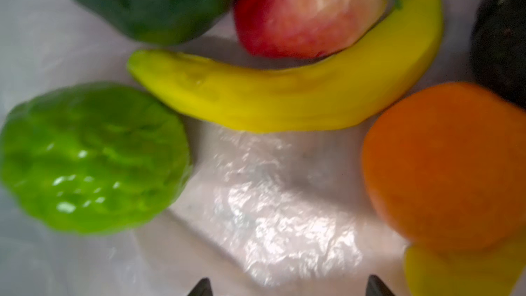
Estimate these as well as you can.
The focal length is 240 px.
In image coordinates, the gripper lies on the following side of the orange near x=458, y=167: left.
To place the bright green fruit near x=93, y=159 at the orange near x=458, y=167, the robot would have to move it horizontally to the right in the image.
